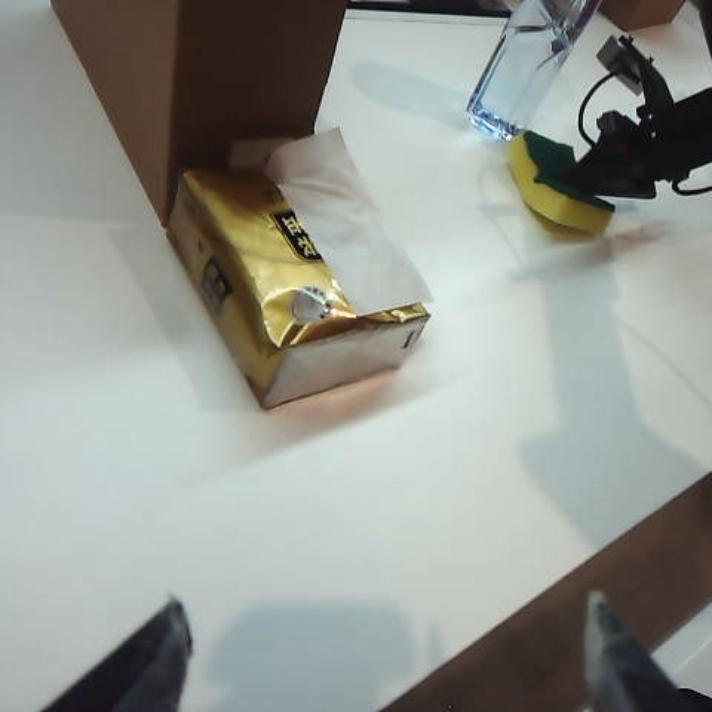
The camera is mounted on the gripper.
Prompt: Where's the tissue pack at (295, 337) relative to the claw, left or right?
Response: left

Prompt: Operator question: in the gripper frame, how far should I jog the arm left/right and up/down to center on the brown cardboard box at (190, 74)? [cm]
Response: left 12.9cm / up 3.8cm

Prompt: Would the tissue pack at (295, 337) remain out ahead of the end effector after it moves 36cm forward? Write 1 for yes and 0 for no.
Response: 0

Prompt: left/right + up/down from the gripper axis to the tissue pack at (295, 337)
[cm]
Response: left 7.4cm / down 8.0cm

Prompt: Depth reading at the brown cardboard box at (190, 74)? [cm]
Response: 35.0cm

